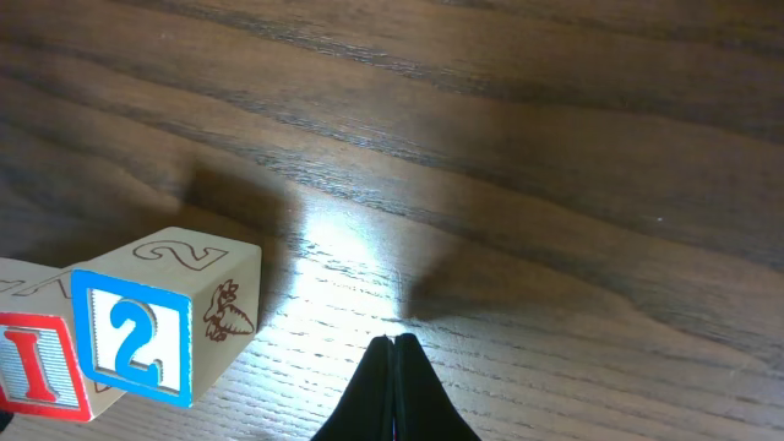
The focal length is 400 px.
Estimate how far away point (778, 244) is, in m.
0.08
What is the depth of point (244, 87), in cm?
9.7
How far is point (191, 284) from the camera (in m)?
0.08
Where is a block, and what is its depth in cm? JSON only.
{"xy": [167, 292], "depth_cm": 8.0}
